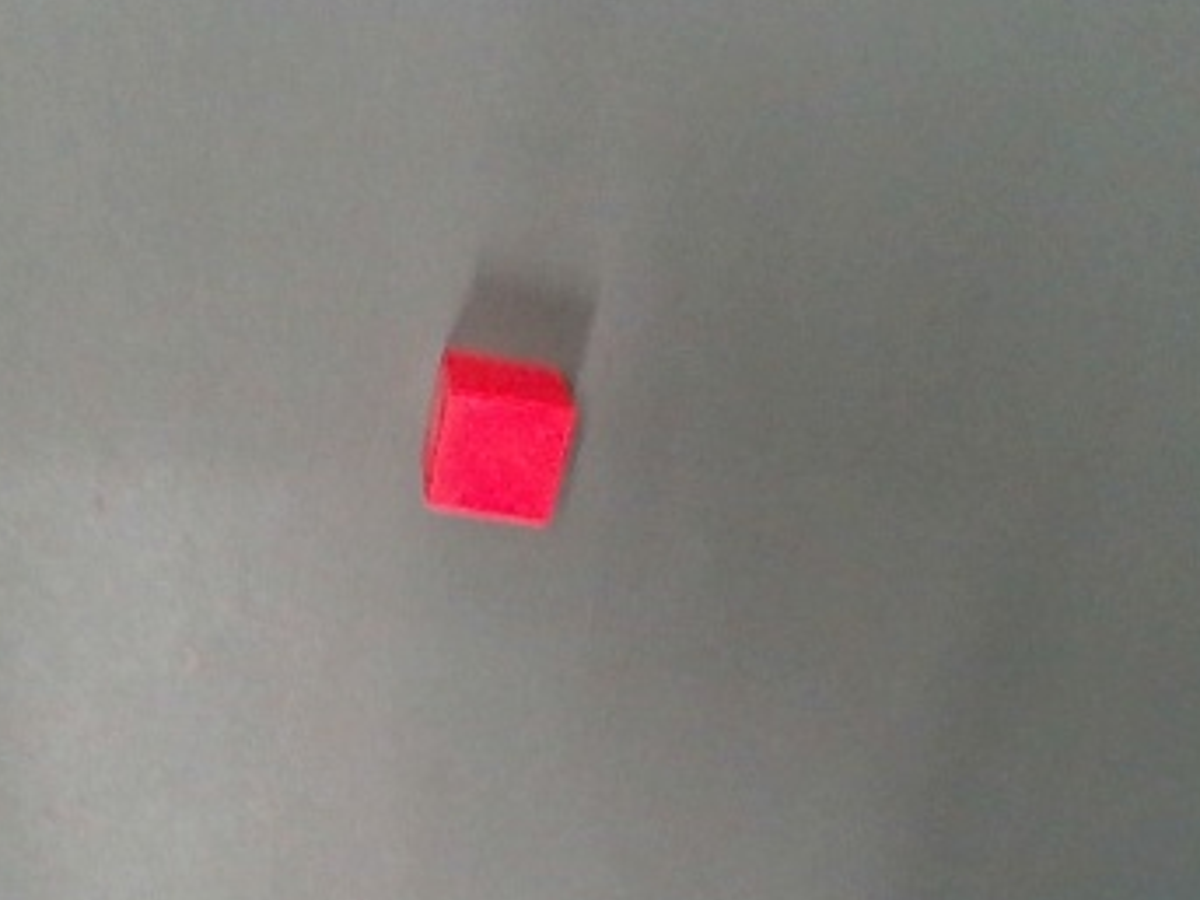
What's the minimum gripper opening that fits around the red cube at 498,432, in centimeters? Edge to edge, the red cube at 498,432 spans 3.9 cm.
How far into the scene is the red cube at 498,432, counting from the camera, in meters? The red cube at 498,432 has a depth from the camera of 0.369 m.
